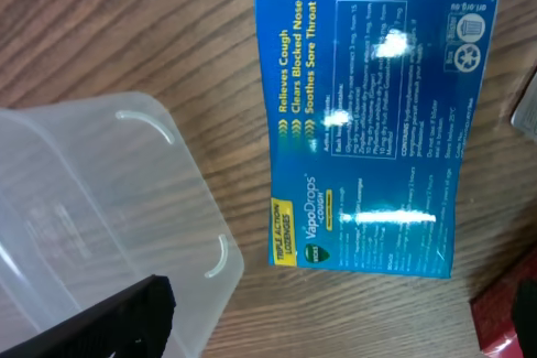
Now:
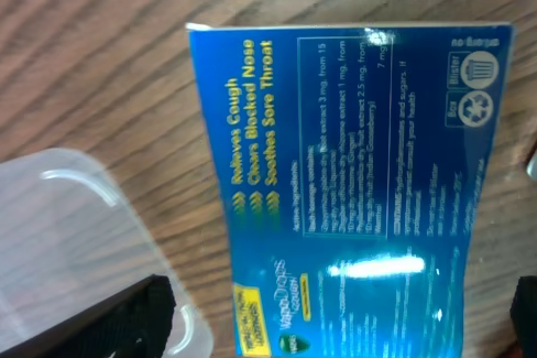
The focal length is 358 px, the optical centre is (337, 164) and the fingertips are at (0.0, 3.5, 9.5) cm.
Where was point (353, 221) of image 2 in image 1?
[371, 144]
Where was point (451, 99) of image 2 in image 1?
[449, 50]
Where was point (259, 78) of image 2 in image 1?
[305, 30]
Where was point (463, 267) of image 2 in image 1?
[455, 187]
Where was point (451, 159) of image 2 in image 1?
[448, 96]
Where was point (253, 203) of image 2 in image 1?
[294, 128]
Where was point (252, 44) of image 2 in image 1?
[301, 4]
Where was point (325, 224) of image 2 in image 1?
[348, 146]
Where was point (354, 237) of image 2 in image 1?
[371, 157]
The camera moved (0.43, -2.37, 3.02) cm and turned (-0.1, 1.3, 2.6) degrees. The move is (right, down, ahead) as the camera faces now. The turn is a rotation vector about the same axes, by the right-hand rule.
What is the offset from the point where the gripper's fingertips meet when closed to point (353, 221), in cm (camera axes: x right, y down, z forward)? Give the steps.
Same point in image 1: (371, 144)
Lens distortion: small
With the camera's turn undone = (371, 144) rotated by (0.1, -1.3, -2.6) degrees = (362, 142)
Shift in y = 142 - 221 = -79 px
Pixels from centre = 142 - 164 = -22 px
Depth = (focal length * move down - pixels from centre * move ahead) / shift = (358 * (-2.37) - (-22) * 3.02) / (-79) = (-848.46 - (-66.44)) / (-79) = -782.02 / (-79) = 9.9 cm
Right of the camera = (x - centre x) * depth / focal length = (353 - 337) * 9.9 / 358 = 0.4 cm
Down from the camera = (y - centre y) * depth / focal length = (221 - 164) * 9.9 / 358 = 1.6 cm
From the fingertips = (right, down, depth) - fingertips = (0.4, 1.6, 9.9) - (0.0, 3.5, 9.5) = (0.4, -1.9, 0.4) cm
Between the fingers? maybe
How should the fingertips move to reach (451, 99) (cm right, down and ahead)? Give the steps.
Same point in image 1: (449, 50)
Lens distortion: small
With the camera's turn undone = (449, 50) rotated by (0.1, -1.3, -2.6) degrees = (435, 45)
Shift in y = 45 - 99 = -54 px
Pixels from centre = 45 - 164 = -119 px
Depth = (focal length * move down - pixels from centre * move ahead) / shift = (358 * (-2.37) - (-119) * 3.02) / (-54) = (-848.46 - (-359.38)) / (-54) = -489.08 / (-54) = 9.1 cm
Right of the camera = (x - centre x) * depth / focal length = (451 - 337) * 9.1 / 358 = 2.9 cm
Down from the camera = (y - centre y) * depth / focal length = (99 - 164) * 9.1 / 358 = -1.7 cm
From the fingertips = (right, down, depth) - fingertips = (2.9, -1.7, 9.1) - (0.0, 3.5, 9.5) = (2.9, -5.2, -0.4) cm
Between the fingers? no
